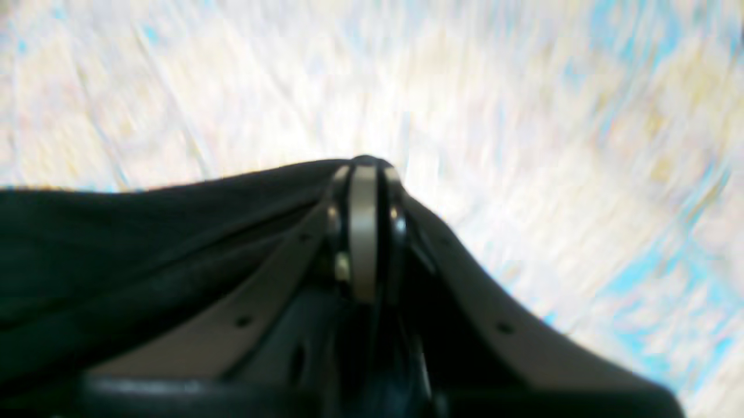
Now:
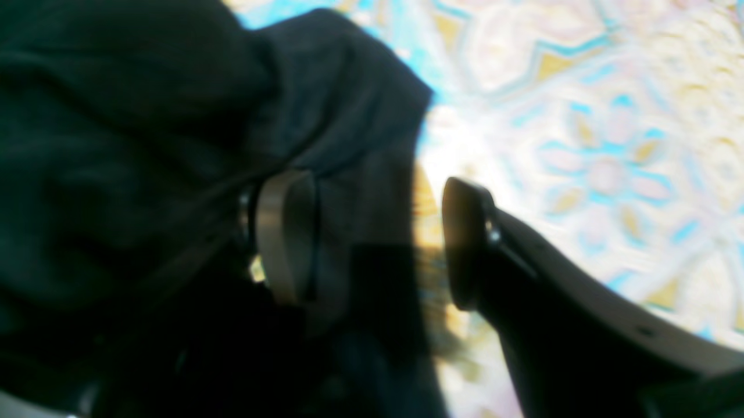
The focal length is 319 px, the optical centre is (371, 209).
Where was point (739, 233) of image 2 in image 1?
[598, 313]
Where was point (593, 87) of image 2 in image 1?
[478, 241]
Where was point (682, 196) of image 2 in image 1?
[549, 296]
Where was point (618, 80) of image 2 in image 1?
[493, 233]
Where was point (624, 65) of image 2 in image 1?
[496, 223]
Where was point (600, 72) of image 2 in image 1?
[481, 231]
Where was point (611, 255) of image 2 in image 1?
hidden
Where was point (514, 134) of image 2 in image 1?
hidden
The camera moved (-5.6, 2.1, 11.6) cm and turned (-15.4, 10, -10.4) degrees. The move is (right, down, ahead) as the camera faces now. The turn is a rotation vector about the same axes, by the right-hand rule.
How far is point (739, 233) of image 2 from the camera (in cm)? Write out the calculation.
In image 1: (598, 313)
Lens distortion: too large to triangulate
Estimated depth ≈ 13.5 cm
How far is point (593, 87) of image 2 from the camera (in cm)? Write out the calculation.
In image 1: (478, 241)
Lens distortion: small
With the camera's turn undone = (478, 241) rotated by (15.4, -10, 10.4) degrees = (420, 169)
Parallax in x = 420 - 593 = -173 px
Pixels from centre = 420 - 371 = 49 px
Depth = (focal length × move right - pixels from centre × move ahead) / parallax = (319 × (-5.6) - 49 × 11.6) / (-173) = (-1786.4 - 568.4) / (-173) = -2354.8 / (-173) = 13.6 cm
